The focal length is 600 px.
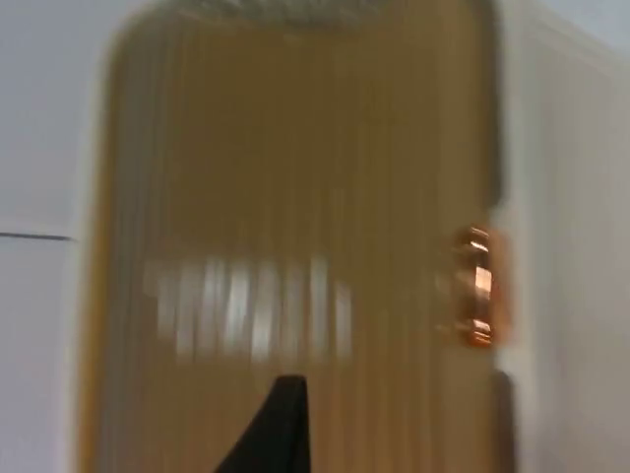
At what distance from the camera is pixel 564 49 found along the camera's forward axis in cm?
28.5

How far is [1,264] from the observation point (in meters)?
0.40

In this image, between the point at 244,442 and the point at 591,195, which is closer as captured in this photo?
the point at 244,442

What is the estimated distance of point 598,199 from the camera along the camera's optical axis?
28.1 cm

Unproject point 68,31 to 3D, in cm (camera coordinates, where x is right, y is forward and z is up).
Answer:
(-15.5, 37.8, 13.4)

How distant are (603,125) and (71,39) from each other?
31.0 centimetres

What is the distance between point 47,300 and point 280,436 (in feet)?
1.15

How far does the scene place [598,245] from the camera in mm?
277

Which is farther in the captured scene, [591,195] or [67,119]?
[67,119]

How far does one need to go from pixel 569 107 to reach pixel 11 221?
337mm

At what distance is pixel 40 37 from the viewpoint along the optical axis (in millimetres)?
378

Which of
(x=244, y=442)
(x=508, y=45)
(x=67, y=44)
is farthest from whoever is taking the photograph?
(x=67, y=44)

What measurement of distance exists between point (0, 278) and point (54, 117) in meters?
0.11

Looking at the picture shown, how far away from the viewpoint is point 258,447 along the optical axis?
0.09 metres

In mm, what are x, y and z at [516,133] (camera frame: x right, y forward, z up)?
(79, 244, 46)

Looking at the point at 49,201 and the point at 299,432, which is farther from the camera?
the point at 49,201

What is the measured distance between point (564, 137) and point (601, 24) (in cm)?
12.2

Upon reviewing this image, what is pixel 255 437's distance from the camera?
9.4cm

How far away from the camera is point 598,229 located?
0.912 ft

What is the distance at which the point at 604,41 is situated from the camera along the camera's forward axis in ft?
1.12

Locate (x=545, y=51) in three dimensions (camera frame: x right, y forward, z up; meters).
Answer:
(0.101, 0.271, 0.087)

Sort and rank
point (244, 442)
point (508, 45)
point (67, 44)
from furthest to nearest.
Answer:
1. point (67, 44)
2. point (508, 45)
3. point (244, 442)

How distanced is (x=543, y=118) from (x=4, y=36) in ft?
1.06
